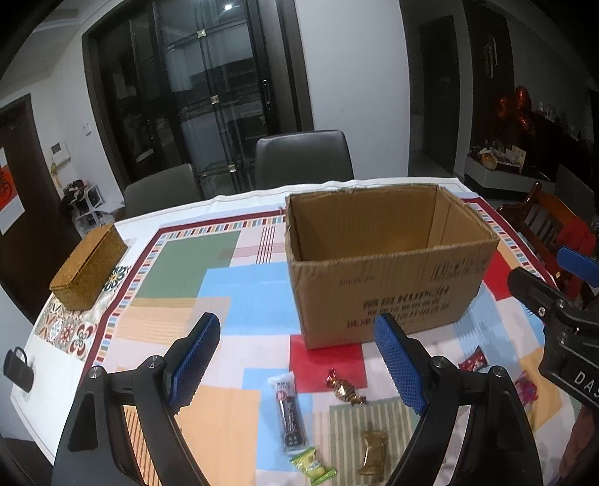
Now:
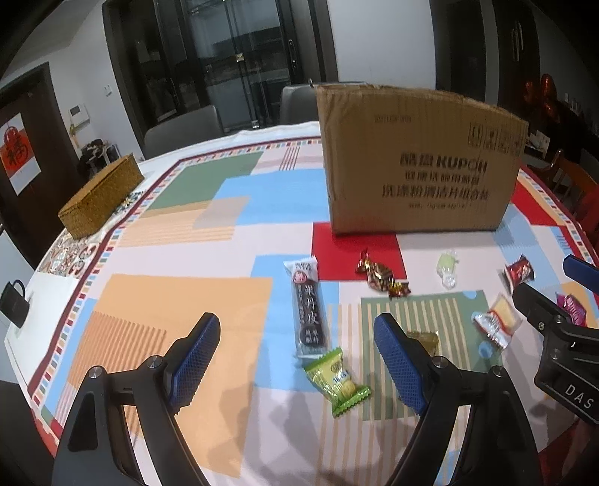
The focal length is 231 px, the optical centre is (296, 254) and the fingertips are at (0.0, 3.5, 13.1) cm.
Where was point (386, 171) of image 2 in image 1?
[351, 313]
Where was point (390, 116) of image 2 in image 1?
[355, 279]
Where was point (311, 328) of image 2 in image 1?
[292, 435]
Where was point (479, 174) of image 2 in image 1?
[440, 296]
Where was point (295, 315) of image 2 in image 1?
[280, 424]
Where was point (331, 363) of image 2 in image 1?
[308, 456]
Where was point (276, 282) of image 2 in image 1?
[263, 394]
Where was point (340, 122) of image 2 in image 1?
[307, 287]
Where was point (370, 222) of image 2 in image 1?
[338, 340]
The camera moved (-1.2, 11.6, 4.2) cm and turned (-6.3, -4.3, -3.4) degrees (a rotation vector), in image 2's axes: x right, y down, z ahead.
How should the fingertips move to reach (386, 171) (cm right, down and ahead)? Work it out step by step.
Match in image 1: (351, 313)
Lens distortion: too large to triangulate
Depth by eye ≈ 19.0 cm
Right of the camera ≈ 8.2 cm
Down from the camera ≈ -7.6 cm
From the fingertips = (right, down, depth) - fingertips = (8.2, -7.6, 19.0) - (0.0, 3.5, 13.1) = (8.2, -11.1, 5.9) cm
Between the fingers? no
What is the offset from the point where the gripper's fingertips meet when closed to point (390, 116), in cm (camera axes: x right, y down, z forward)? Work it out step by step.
Match in image 1: (355, 279)
Lens distortion: too large to triangulate
Depth by eye ≈ 15.3 cm
Right of the camera ≈ 7.7 cm
Down from the camera ≈ -11.3 cm
From the fingertips = (right, down, depth) - fingertips = (7.7, -11.3, 15.3) - (0.0, 3.5, 13.1) = (7.7, -14.8, 2.2) cm
Between the fingers? no
